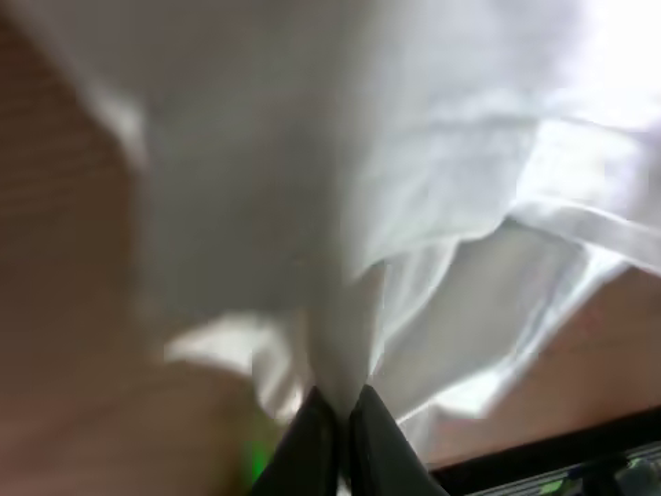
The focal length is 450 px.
Find how much deeper the spot at x=255, y=316 is than the spot at x=321, y=229 in this image. Round it. -> Roughly 1 in farther from the camera.
What's the camera's distance to the spot at x=555, y=35? Round it. -> About 4 in.
Let me know the depth of the spot at x=404, y=292. Round it. -> Its depth is about 6 in.
